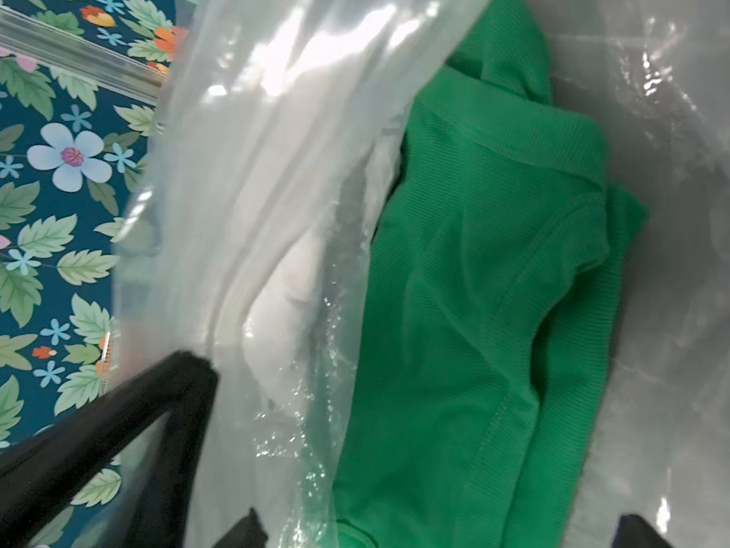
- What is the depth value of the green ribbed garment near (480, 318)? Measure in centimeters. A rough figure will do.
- Estimated at 18 centimeters.
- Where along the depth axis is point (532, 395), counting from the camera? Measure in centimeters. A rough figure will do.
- 17 centimeters, roughly.
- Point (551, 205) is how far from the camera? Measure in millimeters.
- Estimated at 162 millimeters.
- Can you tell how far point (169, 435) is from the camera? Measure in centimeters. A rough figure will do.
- 13 centimeters or so.
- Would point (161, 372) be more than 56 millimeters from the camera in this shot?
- Yep
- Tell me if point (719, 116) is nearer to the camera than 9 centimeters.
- Nope
